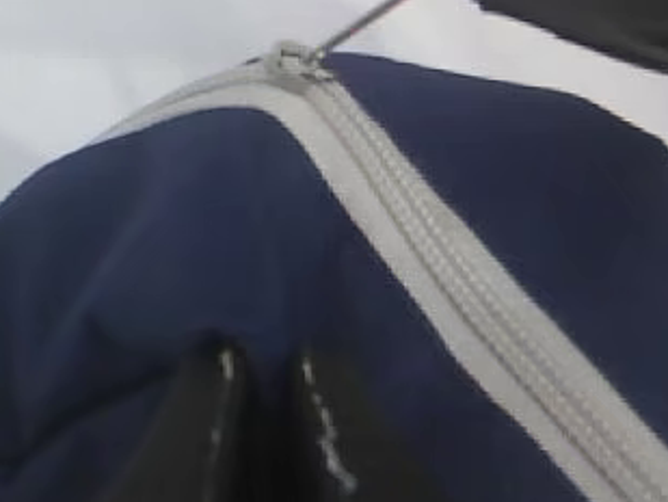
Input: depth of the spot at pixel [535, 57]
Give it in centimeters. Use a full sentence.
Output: The distance from the camera to the spot at pixel [535, 57] is 55.6 centimeters.
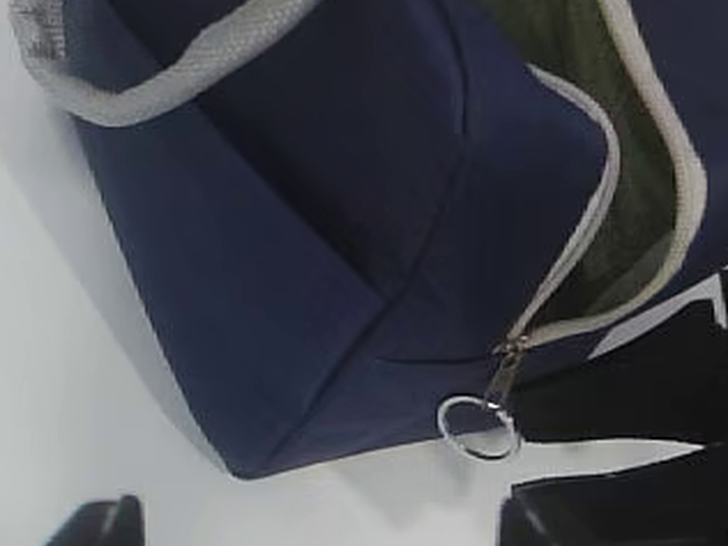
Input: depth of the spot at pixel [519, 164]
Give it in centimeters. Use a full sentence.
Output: The distance from the camera to the spot at pixel [519, 164] is 28.0 centimeters.
